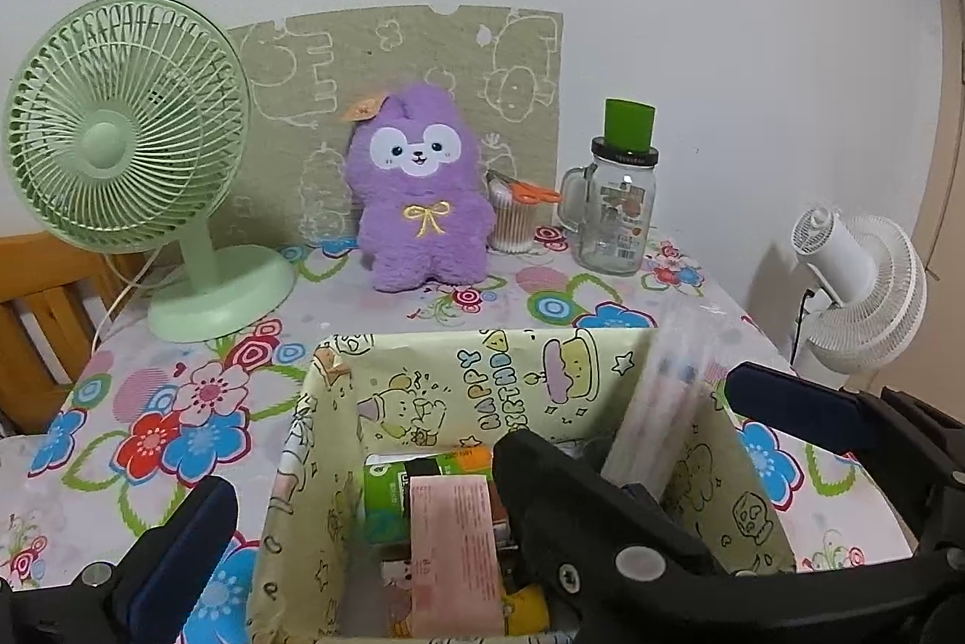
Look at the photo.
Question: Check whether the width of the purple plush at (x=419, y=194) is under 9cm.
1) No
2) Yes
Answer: 1

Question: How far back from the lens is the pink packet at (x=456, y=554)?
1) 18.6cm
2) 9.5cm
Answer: 1

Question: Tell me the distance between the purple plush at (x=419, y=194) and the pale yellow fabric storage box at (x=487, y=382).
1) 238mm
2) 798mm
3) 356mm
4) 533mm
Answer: 1

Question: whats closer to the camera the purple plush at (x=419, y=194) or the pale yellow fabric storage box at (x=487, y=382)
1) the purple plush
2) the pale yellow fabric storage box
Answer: 2

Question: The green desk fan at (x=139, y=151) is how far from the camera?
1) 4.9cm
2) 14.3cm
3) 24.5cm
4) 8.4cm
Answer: 3

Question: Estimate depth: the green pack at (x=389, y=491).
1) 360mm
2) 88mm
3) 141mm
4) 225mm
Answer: 4

